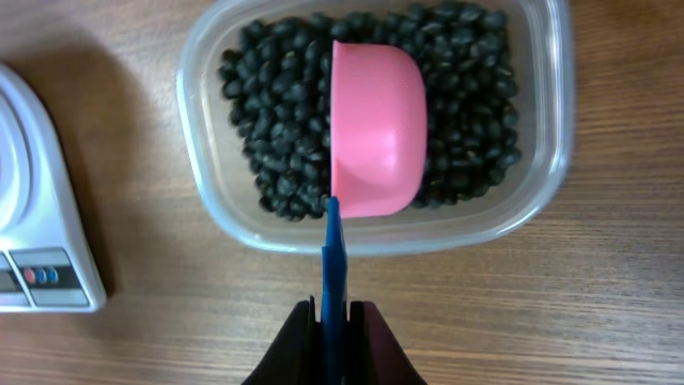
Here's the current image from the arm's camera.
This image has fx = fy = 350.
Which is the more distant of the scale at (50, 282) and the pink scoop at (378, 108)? The scale is the farther one.
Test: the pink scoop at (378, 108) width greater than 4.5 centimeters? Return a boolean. false
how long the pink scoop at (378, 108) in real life It comes to about 6.4 centimeters.
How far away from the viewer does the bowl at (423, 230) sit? Depth: 15.0 centimeters.
